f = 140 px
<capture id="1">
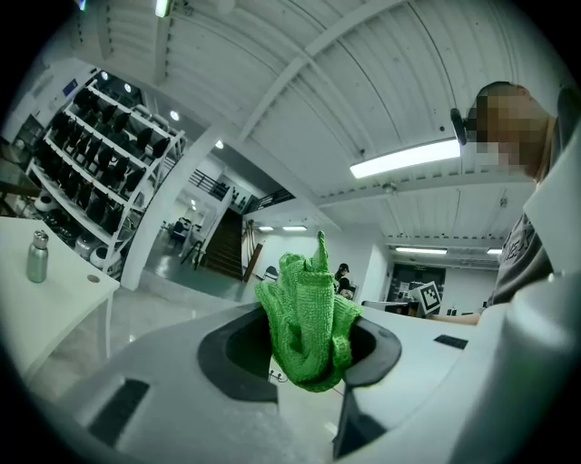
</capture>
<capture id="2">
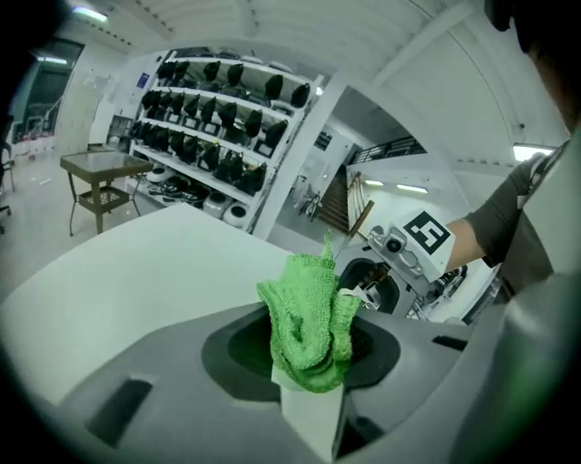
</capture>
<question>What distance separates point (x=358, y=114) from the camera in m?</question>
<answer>5.2 m</answer>
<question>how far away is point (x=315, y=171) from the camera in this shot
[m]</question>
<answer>6.3 m</answer>
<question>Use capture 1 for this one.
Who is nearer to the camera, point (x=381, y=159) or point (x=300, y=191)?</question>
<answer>point (x=381, y=159)</answer>
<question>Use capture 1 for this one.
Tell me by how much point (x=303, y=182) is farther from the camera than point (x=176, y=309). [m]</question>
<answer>1.5 m</answer>
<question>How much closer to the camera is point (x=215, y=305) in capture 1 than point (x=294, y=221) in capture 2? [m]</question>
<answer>0.7 m</answer>
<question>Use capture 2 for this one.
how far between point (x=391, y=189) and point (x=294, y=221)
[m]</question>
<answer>4.4 m</answer>
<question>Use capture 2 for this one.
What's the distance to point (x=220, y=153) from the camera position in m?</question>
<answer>1.1 m</answer>
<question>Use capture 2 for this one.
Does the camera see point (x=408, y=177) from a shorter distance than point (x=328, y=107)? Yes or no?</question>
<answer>no</answer>
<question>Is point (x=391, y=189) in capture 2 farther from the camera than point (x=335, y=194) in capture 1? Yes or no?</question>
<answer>yes</answer>
